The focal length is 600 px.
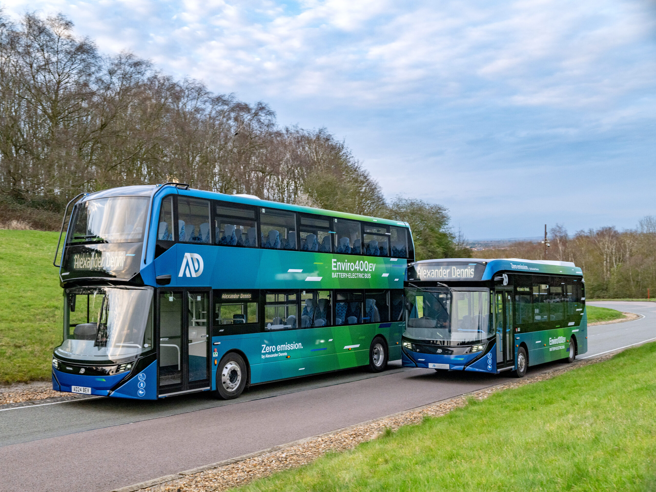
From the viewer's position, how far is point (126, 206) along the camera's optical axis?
11102 millimetres

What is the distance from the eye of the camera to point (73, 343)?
10.9 meters

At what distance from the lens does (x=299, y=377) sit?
644 inches

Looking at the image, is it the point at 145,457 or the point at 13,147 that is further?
the point at 13,147

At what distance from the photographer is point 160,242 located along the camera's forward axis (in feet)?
35.7

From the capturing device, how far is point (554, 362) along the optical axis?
19656 mm

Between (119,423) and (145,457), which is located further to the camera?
(119,423)

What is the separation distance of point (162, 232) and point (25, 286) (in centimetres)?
1194

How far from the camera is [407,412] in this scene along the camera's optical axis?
35.3ft

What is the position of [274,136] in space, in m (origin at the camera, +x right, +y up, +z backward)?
(-3.78, 7.70, -42.19)

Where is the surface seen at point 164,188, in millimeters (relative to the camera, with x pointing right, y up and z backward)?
(-3075, 1078, -11266)

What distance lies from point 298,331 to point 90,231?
5.28 metres

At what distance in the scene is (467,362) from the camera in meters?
14.4

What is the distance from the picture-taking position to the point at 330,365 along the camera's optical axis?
49.6ft

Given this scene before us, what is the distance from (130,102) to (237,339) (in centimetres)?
2663

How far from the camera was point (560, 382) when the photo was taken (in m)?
13.0

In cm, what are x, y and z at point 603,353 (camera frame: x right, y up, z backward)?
(990, -387, -2152)

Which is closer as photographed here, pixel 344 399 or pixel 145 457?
pixel 145 457

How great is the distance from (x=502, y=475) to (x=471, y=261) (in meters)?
10.0

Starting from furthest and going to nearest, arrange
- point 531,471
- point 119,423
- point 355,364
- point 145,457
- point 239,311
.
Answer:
point 355,364 → point 239,311 → point 119,423 → point 145,457 → point 531,471

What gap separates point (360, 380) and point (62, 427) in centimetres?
780

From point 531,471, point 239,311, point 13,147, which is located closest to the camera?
point 531,471

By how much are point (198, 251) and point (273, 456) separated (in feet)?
16.8
